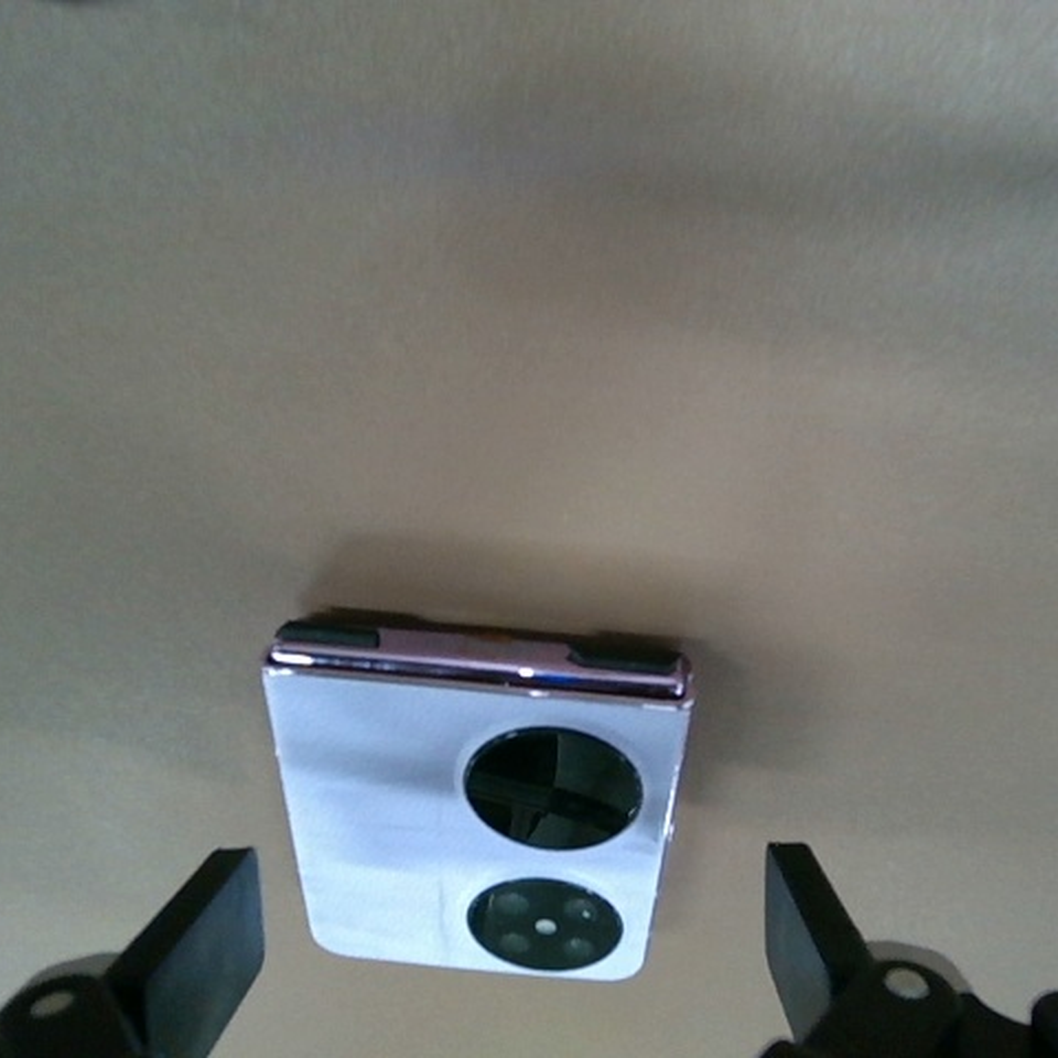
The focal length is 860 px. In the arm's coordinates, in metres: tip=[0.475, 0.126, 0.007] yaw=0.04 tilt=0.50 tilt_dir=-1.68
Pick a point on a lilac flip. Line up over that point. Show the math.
Lilac flip: pixel (474, 803)
Going straight down, the gripper lands at: (517, 858)
Gap right in the image ≈ -0.006 m
Gap up in the image ≈ 0.014 m
Image right, in the arm's axes = (cos(yaw), sin(yaw)) = (cos(0.04), sin(0.04)) = (0.999, 0.040)
Image up, in the arm's axes = (-sin(yaw), cos(yaw)) = (-0.040, 0.999)
Move = gap right · image right + gap up · image up = -0.006 · (0.999, 0.040) + 0.014 · (-0.040, 0.999) = (-0.007, 0.014) m
Goal = tip + move = (0.475, 0.126) + (-0.007, 0.014) = (0.468, 0.140) m
Length of the move = √((-0.007)² + 0.014²) = 0.016 m
Lined up before the move (within 0.02 m)? 0.016 < 0.02, so yes
